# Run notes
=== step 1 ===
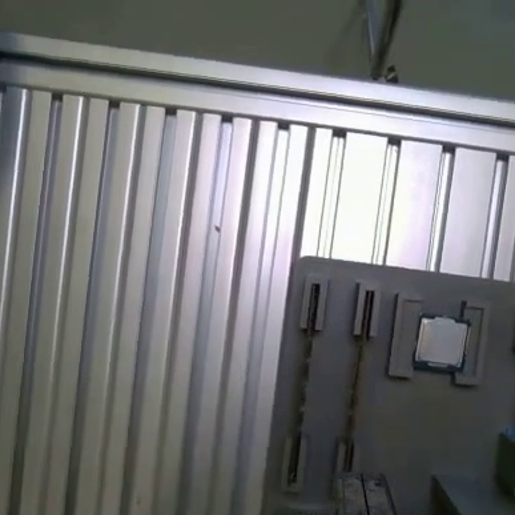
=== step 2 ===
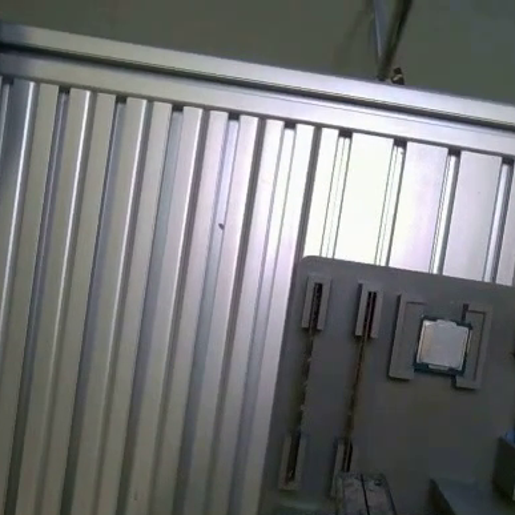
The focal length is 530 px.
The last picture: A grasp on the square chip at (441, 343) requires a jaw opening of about 0.034 meters.
